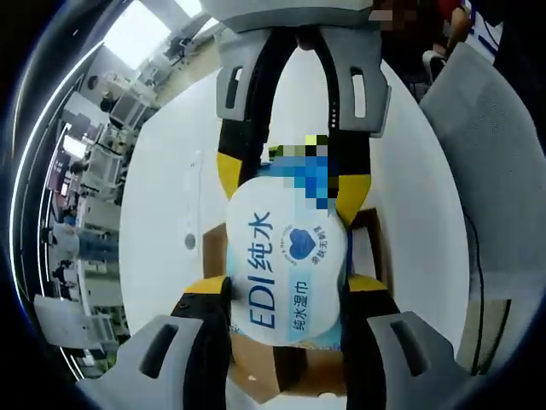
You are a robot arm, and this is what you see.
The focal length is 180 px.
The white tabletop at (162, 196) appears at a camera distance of 49.1 centimeters.
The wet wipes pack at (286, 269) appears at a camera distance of 9.3 centimeters.
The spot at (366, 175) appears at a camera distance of 8.4 centimeters.
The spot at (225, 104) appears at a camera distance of 9.6 centimeters.
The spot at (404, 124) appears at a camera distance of 28.7 centimeters.
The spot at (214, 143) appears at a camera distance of 45.7 centimeters.
